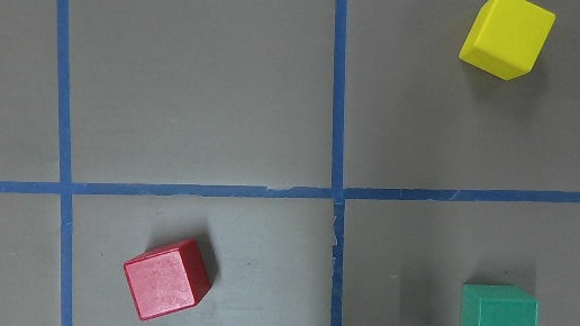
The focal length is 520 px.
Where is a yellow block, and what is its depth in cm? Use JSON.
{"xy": [506, 35], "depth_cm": 40.9}
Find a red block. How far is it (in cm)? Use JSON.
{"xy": [166, 279], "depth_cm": 41.6}
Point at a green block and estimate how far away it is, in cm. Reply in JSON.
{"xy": [499, 320], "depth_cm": 42.2}
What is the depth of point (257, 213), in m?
0.466
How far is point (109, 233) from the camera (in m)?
0.466
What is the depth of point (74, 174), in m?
0.462
